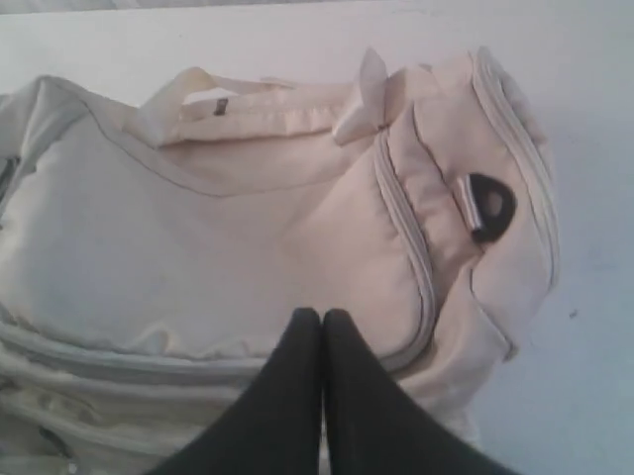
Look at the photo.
What is the distance between the camera and the surface at (414, 59)? Roughly 0.594 m from the viewpoint.
Identify the one closer to the camera: the surface at (601, 123) or the surface at (137, 102). The closer one is the surface at (601, 123).
Under 0.21 m from the camera, the surface at (272, 170)? True or false? False.
distance from camera to the surface at (196, 401)? It's 0.271 m away.
What's the distance to the surface at (576, 79) from the camera position? About 0.513 m.
If you stretched a string from the surface at (65, 352) straight to the surface at (576, 79), how long would it be? I get 0.523 m.
Give the depth of the surface at (65, 352) relative to the camera. I'd say 0.277 m.
